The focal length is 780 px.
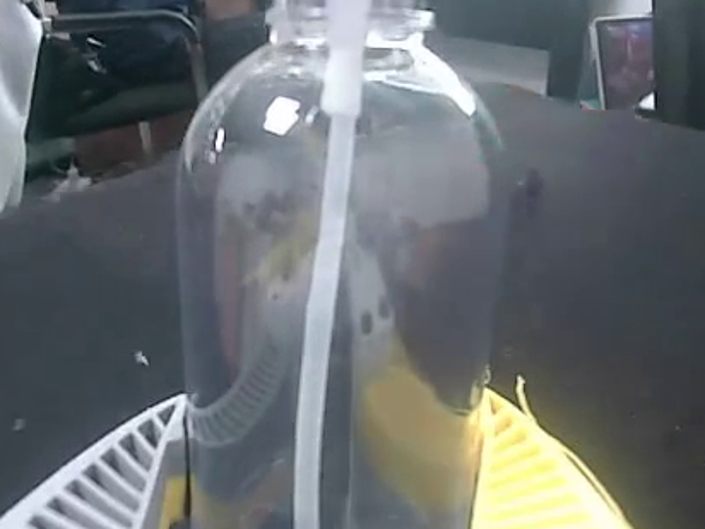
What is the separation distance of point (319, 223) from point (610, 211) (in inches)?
11.01

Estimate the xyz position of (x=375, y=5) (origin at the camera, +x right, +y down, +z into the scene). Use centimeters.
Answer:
(0.3, -3.0, 9.2)

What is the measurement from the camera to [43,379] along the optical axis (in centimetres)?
24.2

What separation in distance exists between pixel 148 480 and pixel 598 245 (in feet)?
0.84

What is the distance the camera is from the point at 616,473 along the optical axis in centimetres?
21.4

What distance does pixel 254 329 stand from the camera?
0.10 metres

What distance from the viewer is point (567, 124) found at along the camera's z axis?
0.44 m

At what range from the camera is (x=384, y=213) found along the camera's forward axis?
93 mm

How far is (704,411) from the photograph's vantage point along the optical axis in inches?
9.35

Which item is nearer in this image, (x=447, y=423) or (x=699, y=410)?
(x=447, y=423)

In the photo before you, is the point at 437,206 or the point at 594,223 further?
the point at 594,223

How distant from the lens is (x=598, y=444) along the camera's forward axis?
22.4cm

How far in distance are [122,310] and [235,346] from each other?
0.19 meters

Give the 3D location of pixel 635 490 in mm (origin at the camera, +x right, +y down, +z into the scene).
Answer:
(73, 59, 209)

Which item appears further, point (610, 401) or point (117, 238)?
point (117, 238)

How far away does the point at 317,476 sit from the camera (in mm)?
102

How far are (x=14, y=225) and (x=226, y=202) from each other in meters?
0.28

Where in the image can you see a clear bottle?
(341,206)
